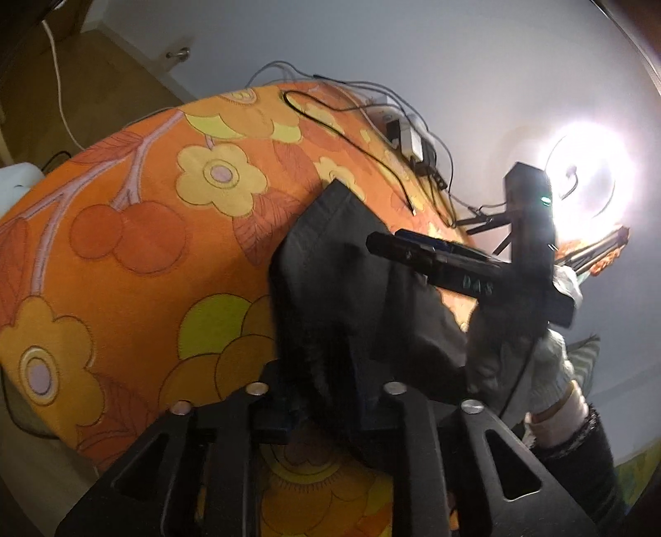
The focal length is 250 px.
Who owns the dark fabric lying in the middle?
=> I can't tell from the photo who owns it.
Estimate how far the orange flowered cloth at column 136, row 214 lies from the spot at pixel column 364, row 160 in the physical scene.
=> ~0.273 metres
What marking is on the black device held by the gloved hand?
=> Light characters that look like "048".
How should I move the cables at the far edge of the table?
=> Lift them gently without tugging, so that nothing plugged into them gets pulled or knocked over.
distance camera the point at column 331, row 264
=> ~0.176 metres
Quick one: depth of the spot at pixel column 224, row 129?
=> ~0.163 metres
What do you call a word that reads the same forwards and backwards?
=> It's called a palindrome, like "level".
